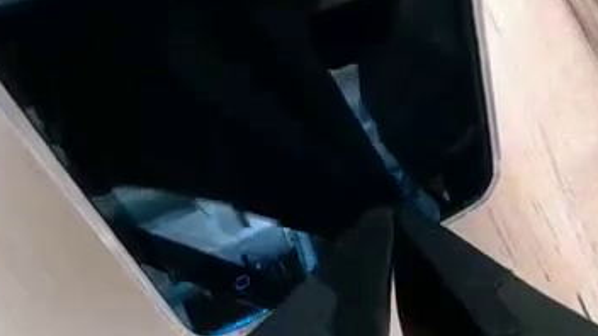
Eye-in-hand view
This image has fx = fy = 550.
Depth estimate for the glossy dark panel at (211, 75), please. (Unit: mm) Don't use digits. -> ninety-eight millimetres
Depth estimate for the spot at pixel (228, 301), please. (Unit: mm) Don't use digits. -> one hundred seventeen millimetres
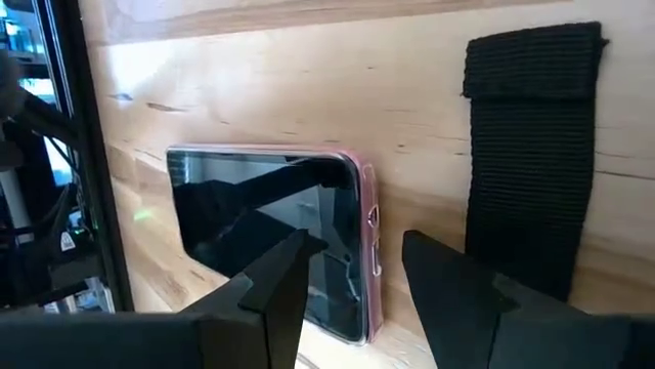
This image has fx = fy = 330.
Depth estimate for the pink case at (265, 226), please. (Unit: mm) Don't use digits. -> one hundred forty-eight millimetres
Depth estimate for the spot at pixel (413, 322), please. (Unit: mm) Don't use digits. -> one hundred sixteen millimetres
